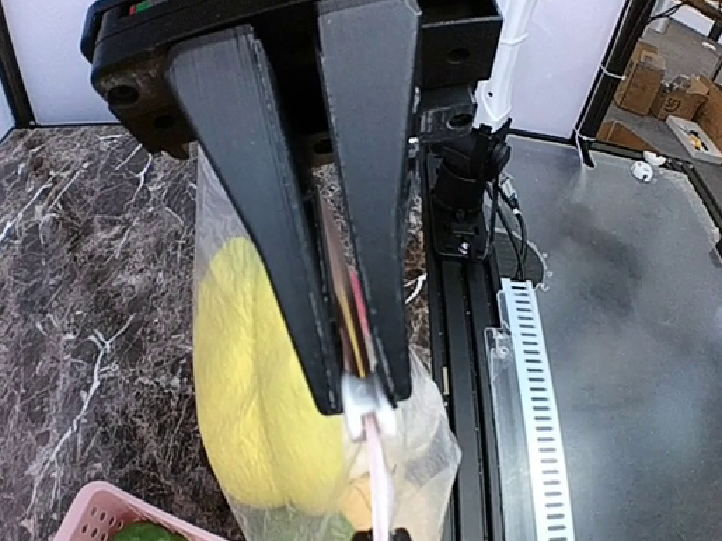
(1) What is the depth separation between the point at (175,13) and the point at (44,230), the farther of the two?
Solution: 44.3 cm
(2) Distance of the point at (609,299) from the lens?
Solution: 54.2 cm
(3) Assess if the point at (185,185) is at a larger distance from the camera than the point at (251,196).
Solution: yes
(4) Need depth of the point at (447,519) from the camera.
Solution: 36.6 cm
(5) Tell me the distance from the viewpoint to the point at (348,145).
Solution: 8.4 cm
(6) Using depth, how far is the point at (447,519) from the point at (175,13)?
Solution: 40.0 cm
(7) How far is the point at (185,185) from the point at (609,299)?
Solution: 56.1 cm
